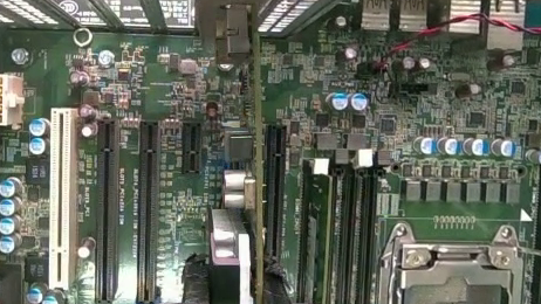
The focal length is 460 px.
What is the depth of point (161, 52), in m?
0.227
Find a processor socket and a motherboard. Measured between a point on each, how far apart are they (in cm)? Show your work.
Processor socket: at (459, 290), depth ≈ 23.6 cm
Motherboard: at (410, 147), depth ≈ 23.3 cm
Offset in the image plane ≈ 7.9 cm
Depth offset = 23.6 - 23.3 = 0.3 cm
Total distance = sqrt(offset in the image plane^2 + depth offset^2) = sqrt(7.9^2 + 0.3^2) = 7.9 cm
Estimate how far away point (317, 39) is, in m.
0.228
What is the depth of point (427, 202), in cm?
23.5
